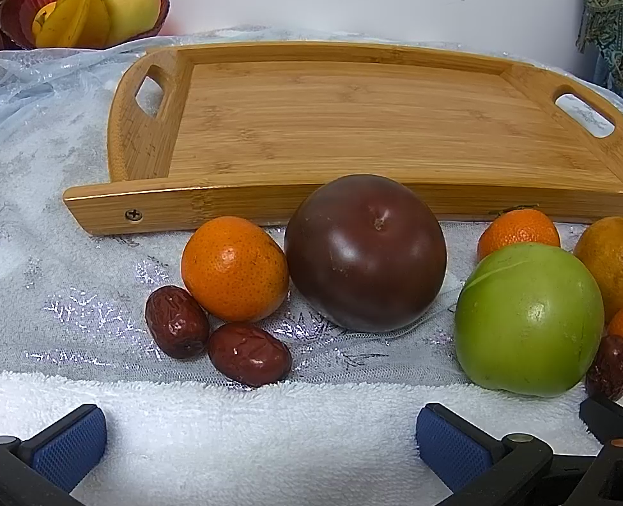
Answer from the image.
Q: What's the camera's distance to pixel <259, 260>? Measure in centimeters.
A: 16.7 centimeters
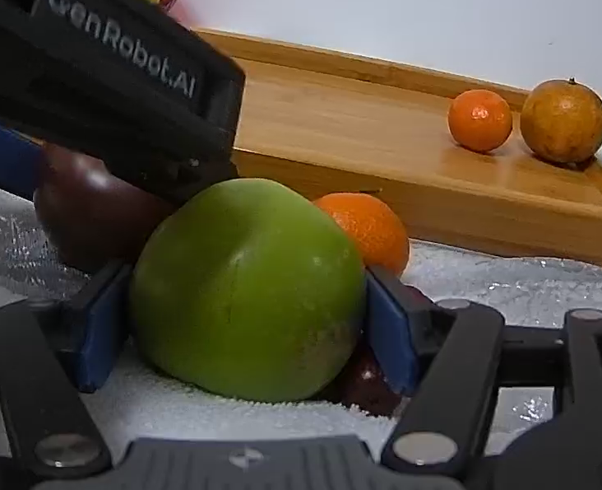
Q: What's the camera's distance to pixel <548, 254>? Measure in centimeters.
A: 23.2 centimeters
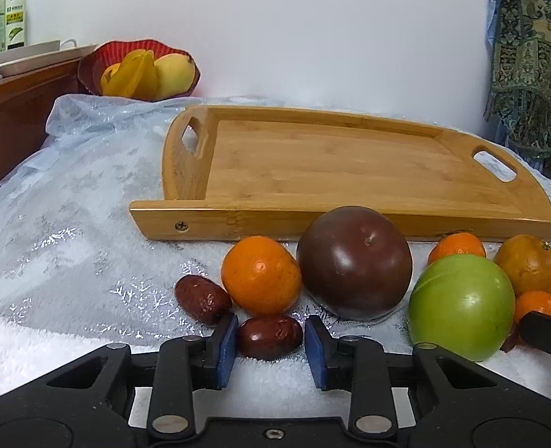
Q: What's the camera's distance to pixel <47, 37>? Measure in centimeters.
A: 58.2 centimeters
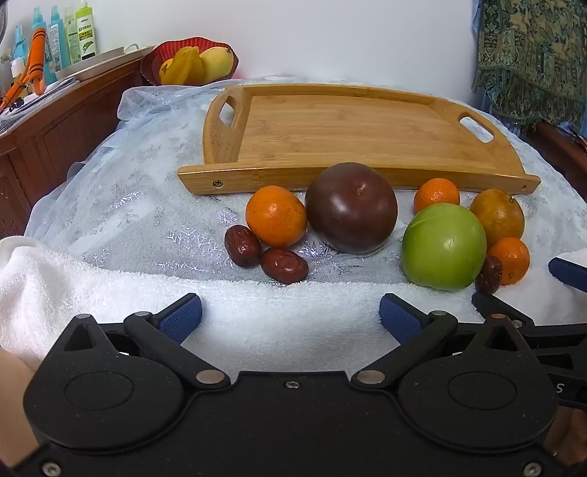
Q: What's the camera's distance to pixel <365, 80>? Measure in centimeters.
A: 66.9 centimeters
